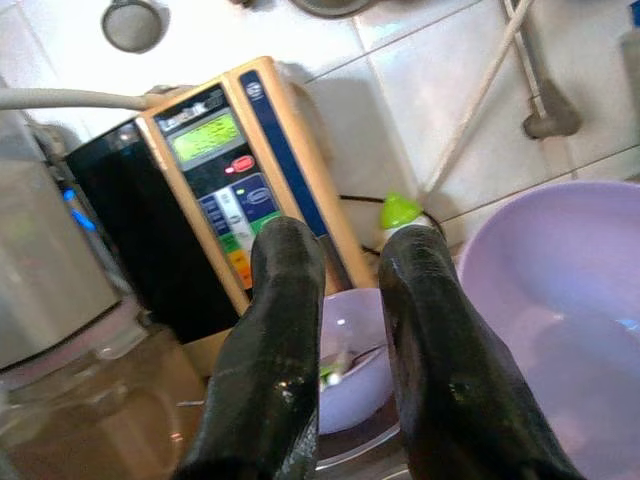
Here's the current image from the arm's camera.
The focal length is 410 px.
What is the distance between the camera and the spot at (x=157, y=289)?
Approximately 404 mm.
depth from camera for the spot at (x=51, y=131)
It's roughly 527 mm from the lens.
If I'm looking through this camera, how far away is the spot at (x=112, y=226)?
I'd estimate 392 mm.
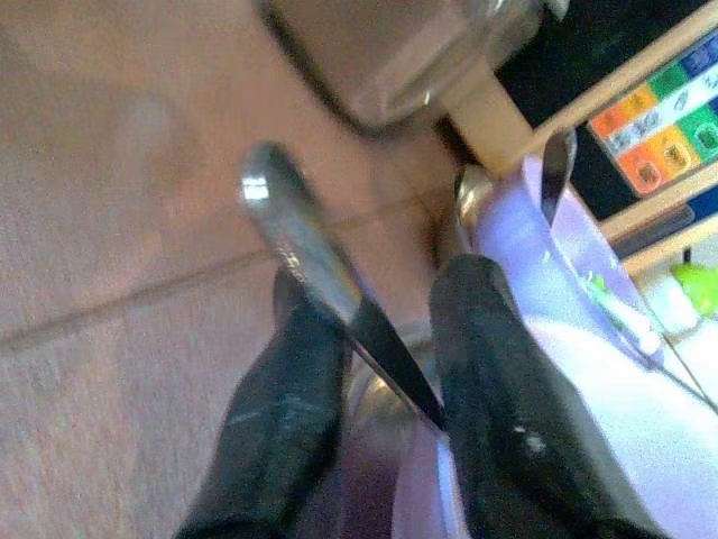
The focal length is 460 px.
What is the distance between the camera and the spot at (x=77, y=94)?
Approximately 147 mm.
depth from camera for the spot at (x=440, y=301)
It's roughly 90 mm from the lens.
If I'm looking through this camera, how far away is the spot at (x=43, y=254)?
I'd estimate 116 mm.
